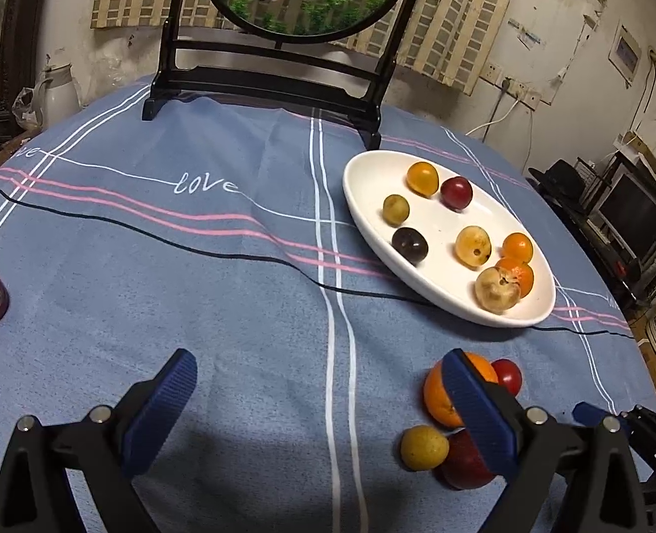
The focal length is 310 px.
How far off is the yellow fruit near (x=424, y=447) from whoever took this picture in cm?
The photo places the yellow fruit near (x=424, y=447) at a depth of 13.2cm.
Which is more close to camera, the point at (x=144, y=423) or the red plum near (x=463, y=466)?
Comparing the point at (x=144, y=423) with the red plum near (x=463, y=466), the nearer to the camera is the point at (x=144, y=423).
The point at (x=174, y=47) to the point at (x=312, y=435), how far in cm?
The actual distance between the point at (x=174, y=47) and the point at (x=312, y=435) is close to 50.6cm.
If I'm looking through this camera, how far away is the point at (x=362, y=450) in cm?
The scene depth at the point at (x=362, y=450) is 14.1cm.
